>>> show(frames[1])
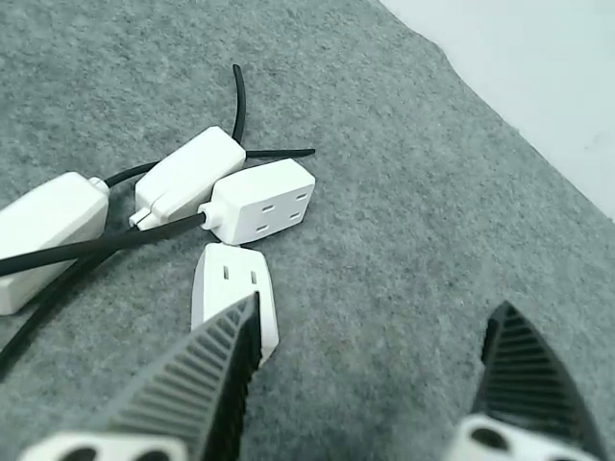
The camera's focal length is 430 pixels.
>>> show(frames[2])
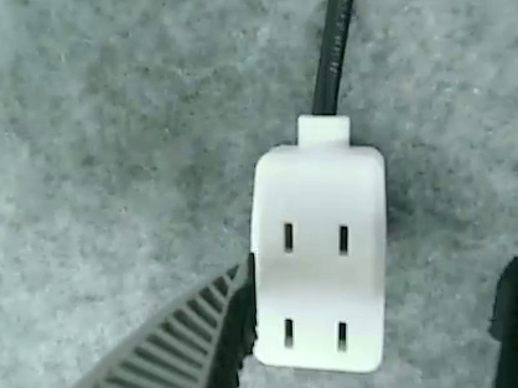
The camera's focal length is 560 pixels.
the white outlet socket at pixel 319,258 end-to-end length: 58 mm.
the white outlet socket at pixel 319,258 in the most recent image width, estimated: 30 mm.
